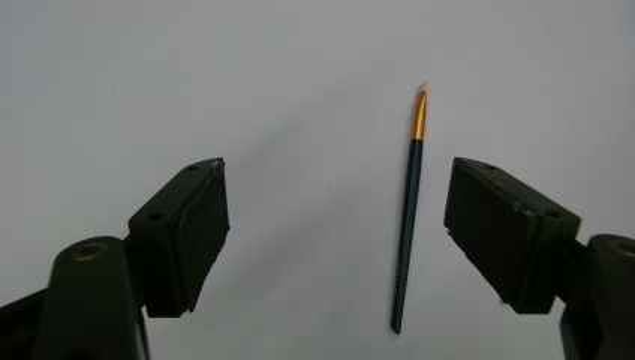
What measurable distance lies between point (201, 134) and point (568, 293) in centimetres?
18.7

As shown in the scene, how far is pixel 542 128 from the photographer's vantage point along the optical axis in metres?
0.212

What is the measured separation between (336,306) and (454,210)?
3.86 inches

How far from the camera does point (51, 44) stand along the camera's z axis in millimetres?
211

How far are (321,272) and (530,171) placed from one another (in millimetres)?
145

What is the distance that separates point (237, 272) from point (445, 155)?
0.142m

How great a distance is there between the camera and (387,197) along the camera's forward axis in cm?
19.3

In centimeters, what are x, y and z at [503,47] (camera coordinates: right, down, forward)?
(13.3, -9.5, 23.0)

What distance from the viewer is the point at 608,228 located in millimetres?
195

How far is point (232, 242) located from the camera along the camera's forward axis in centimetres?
18.1

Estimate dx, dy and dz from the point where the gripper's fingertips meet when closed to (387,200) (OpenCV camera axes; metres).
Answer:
(0.031, 0.010, 0.081)

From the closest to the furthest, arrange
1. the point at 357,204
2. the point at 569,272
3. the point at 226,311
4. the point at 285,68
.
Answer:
the point at 569,272
the point at 226,311
the point at 357,204
the point at 285,68

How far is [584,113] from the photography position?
21.8 cm

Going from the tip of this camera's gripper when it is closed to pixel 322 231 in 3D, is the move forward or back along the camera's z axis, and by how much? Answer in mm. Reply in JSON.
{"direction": "forward", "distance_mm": 74}

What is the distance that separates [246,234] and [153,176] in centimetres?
6.5

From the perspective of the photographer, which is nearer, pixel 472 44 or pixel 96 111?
pixel 96 111

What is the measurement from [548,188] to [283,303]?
17.5 cm

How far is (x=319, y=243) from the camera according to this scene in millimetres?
184

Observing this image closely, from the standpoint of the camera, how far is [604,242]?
0.069 m

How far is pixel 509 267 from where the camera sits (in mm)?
79

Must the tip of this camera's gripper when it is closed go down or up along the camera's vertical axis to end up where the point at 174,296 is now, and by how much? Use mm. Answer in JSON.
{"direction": "down", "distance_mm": 24}

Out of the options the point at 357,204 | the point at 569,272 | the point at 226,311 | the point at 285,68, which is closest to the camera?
the point at 569,272

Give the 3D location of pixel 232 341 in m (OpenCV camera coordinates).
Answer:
(-0.044, 0.083, 0.167)

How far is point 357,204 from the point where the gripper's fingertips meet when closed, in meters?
0.082

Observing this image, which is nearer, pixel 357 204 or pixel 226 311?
pixel 226 311

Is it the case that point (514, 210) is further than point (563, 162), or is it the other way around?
point (563, 162)

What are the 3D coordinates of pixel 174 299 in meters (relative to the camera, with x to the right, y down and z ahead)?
(-0.032, 0.027, 0.073)
